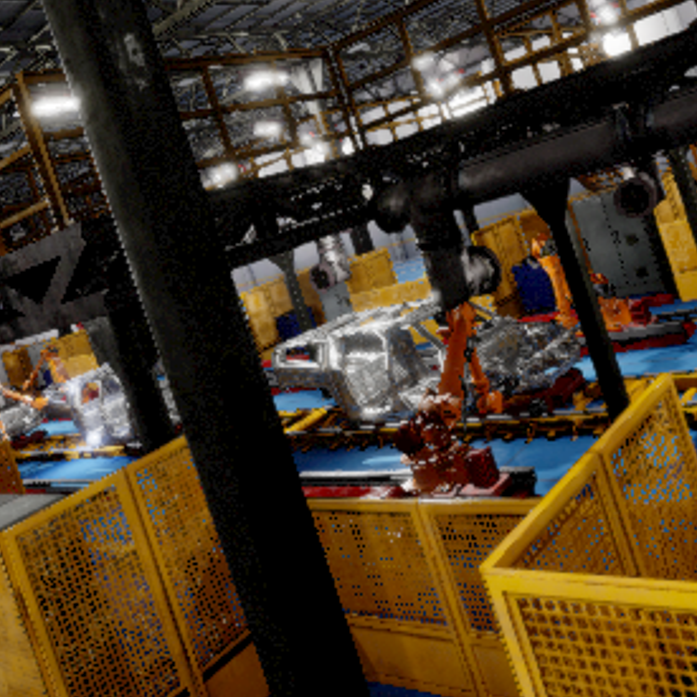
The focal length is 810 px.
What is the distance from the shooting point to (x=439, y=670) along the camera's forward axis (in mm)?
6380

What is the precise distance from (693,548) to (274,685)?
259cm

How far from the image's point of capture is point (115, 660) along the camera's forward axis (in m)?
6.23

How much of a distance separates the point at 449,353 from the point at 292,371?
14.3 feet

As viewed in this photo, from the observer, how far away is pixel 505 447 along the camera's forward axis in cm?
1098

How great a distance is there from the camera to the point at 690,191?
11.1 meters

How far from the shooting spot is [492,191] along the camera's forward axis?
26.3 ft

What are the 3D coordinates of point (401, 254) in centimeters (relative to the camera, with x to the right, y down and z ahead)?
(273, -512, 4174)

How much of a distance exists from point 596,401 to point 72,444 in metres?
13.6

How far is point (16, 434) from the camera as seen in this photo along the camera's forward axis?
21908mm

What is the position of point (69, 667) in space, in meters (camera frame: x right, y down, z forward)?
(-1.94, 2.15, 5.98)

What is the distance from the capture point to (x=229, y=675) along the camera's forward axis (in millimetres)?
6933

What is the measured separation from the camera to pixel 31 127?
266 inches

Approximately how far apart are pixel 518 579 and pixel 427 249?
610 cm

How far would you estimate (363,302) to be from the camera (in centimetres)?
2040

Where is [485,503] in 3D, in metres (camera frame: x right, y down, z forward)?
(0.89, 0.96, 5.55)

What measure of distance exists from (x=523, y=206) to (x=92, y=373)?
24004 mm
